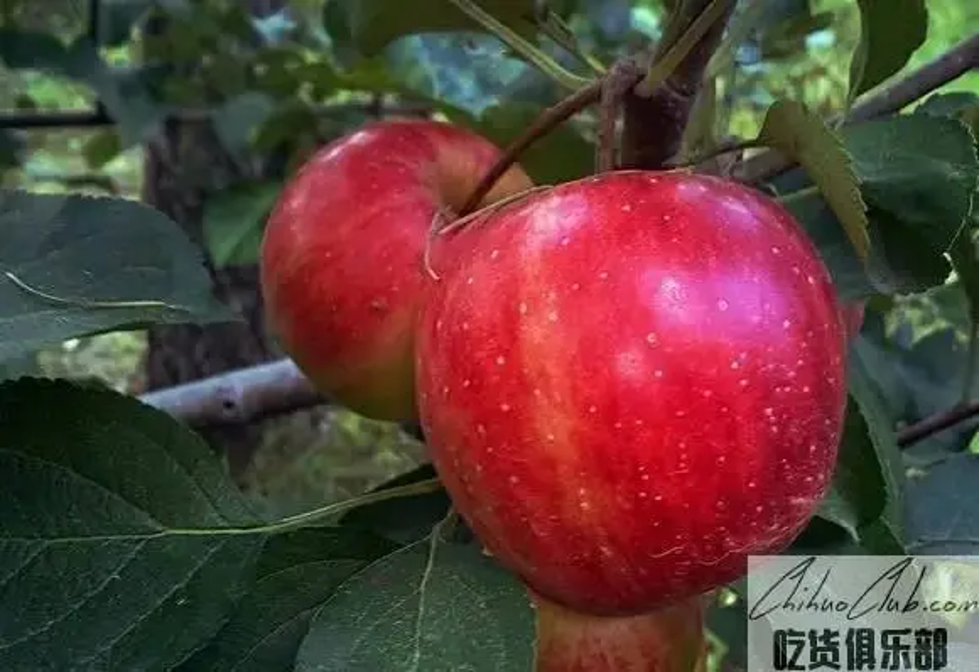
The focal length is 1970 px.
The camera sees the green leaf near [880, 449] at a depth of 385 mm.
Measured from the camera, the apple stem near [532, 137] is 363 mm away.
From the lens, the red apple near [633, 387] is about 313 mm away.
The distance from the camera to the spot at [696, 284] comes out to 315 mm.
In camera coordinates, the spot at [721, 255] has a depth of 319 mm.
